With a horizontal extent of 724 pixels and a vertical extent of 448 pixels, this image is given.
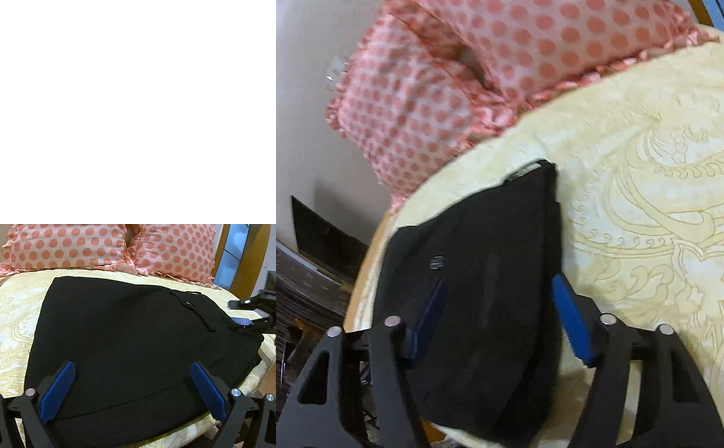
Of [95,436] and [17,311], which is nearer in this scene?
[95,436]

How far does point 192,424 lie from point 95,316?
0.508 feet

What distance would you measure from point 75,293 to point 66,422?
0.552 feet

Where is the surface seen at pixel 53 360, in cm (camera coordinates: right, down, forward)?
(-7.5, 2.4, 11.0)

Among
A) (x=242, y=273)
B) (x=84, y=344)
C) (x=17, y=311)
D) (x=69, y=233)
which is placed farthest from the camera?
(x=242, y=273)

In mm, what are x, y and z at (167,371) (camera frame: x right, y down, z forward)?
(28, 34, 132)

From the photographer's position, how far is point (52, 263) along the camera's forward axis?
13.10 inches

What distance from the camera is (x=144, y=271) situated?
17.38 inches

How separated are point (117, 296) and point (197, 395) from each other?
0.528 feet

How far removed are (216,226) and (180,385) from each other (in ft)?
3.161

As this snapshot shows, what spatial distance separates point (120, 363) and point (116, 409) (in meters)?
0.047

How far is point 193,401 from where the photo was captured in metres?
0.108

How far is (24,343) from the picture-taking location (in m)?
0.127

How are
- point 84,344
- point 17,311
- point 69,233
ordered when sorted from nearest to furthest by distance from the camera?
point 84,344, point 17,311, point 69,233

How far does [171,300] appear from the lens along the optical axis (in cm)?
23.2

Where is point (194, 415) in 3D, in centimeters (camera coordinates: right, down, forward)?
(4.8, 6.8, 10.0)

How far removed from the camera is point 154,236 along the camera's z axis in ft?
1.393

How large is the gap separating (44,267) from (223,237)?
1025 millimetres

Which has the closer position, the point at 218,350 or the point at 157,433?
the point at 157,433

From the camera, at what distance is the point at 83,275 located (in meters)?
0.341

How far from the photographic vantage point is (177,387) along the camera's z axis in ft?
0.386

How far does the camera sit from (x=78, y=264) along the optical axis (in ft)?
1.220

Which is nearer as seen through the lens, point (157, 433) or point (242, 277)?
point (157, 433)
